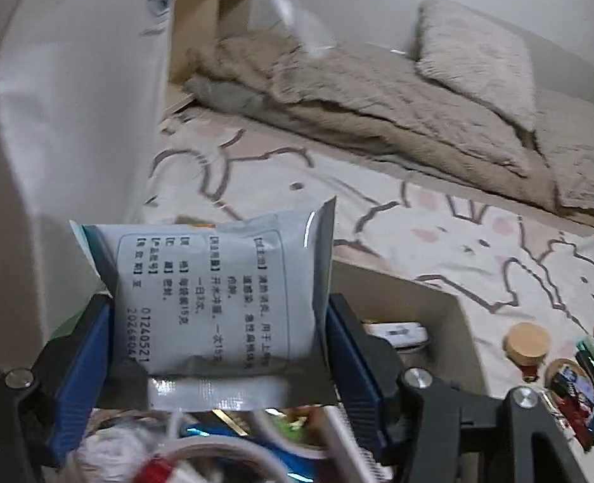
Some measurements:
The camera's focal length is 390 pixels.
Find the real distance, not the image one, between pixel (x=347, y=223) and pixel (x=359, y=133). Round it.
About 31 cm
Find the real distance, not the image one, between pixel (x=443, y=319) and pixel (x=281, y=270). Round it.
About 27 cm
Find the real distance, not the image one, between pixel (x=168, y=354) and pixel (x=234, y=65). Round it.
About 84 cm
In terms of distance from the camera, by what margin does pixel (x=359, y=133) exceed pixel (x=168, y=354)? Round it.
About 71 cm
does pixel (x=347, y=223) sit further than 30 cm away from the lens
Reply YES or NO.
YES
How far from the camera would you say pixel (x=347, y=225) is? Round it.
About 58 cm
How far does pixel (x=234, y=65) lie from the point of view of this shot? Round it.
About 81 cm
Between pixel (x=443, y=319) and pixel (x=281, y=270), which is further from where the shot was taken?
Pixel (x=443, y=319)
